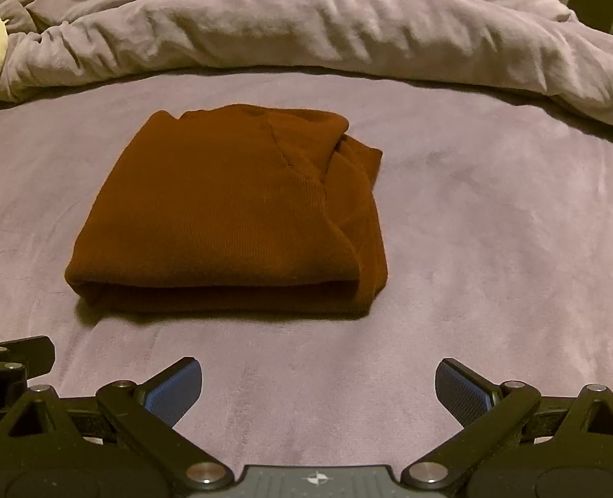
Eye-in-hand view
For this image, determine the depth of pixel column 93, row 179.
15.1 in
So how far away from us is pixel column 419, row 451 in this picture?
7.8 in
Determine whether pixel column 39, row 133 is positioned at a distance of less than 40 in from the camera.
yes
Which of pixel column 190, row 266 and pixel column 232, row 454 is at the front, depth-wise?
pixel column 232, row 454
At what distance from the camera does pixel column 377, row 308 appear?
10.5 in
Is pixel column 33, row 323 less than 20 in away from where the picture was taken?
yes
